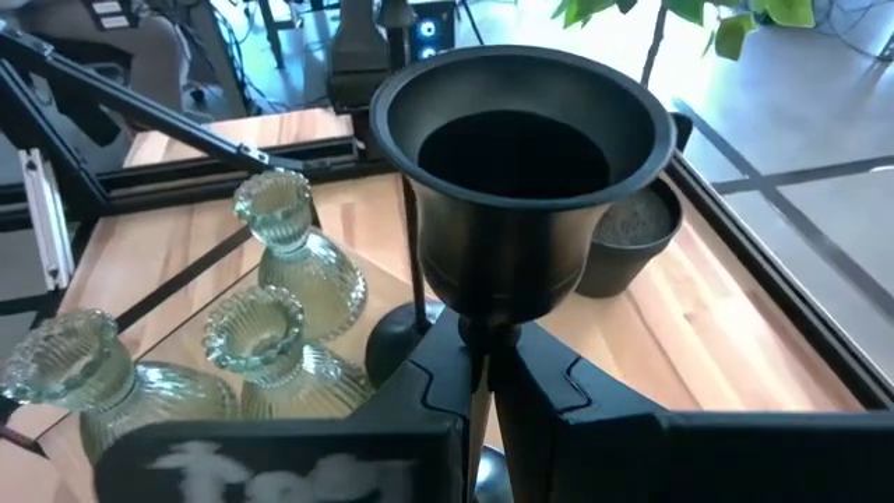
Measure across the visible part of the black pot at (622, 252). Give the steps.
True span ≈ 13.0 cm
Edge pixels: (576, 289), (673, 192)
Span in the image = sqrt((673 - 576)^2 + (289 - 192)^2) = 137 px
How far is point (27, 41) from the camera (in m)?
0.42
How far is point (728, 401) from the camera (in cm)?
39.1
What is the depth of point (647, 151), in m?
0.07
